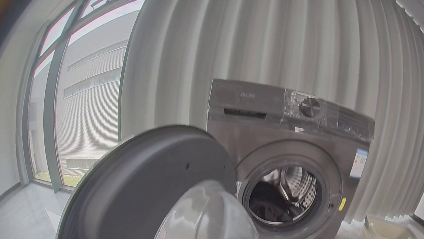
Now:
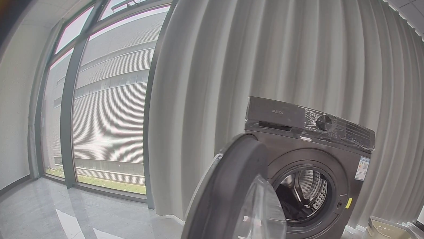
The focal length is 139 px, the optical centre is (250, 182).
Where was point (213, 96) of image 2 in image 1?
[186, 86]
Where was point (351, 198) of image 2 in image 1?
[345, 197]
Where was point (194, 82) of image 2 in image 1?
[166, 72]
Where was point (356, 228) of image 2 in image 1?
[352, 224]
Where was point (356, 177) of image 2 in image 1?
[352, 173]
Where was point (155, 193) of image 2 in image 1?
hidden
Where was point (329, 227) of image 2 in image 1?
[319, 231]
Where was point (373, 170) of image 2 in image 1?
[370, 162]
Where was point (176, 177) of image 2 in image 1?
hidden
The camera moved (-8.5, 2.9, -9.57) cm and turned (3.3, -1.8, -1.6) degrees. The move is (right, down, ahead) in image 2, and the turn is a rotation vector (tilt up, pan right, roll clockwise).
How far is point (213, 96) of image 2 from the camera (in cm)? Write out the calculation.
Same point in image 1: (186, 86)
Lens distortion: too large to triangulate
Depth by eye ≈ 76.8 cm
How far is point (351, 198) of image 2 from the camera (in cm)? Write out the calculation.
Same point in image 1: (345, 197)
Lens distortion: too large to triangulate
Depth by eye ≈ 57.9 cm
